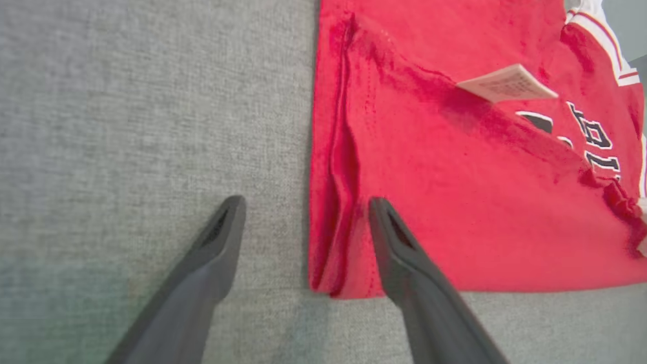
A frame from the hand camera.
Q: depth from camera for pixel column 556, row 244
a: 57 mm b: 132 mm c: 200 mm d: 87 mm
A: c
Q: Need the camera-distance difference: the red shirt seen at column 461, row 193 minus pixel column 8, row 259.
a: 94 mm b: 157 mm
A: a
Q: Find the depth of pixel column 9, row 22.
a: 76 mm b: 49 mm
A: a
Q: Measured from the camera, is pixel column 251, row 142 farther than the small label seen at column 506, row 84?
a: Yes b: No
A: b
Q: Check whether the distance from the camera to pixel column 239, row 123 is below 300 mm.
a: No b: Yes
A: b
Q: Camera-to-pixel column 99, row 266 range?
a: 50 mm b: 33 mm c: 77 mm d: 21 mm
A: c
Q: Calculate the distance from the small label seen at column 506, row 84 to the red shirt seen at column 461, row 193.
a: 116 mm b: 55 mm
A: b
